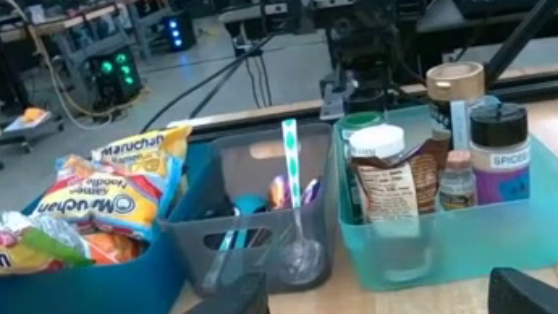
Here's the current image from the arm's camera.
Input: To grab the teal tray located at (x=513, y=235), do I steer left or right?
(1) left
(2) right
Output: 2
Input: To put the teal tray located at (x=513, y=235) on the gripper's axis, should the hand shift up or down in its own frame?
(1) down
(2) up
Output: 1
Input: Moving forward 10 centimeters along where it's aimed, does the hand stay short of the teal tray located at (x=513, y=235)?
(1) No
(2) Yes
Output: 2
